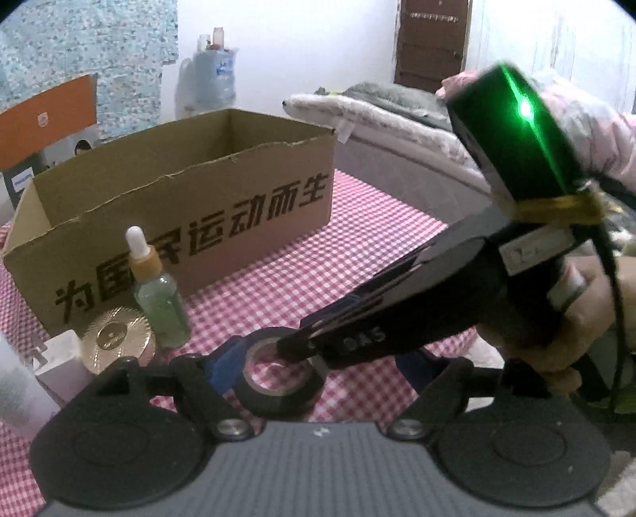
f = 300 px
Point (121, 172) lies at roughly 0.3 m from the camera.
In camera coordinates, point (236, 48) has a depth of 1.4 m.
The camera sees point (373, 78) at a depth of 2.5 m.
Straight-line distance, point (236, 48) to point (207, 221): 1.9 m.
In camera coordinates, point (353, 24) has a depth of 2.0 m.
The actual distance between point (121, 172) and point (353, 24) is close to 2.8 m.
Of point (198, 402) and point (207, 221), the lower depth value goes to point (198, 402).
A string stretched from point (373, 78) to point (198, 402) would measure 3.2 m.
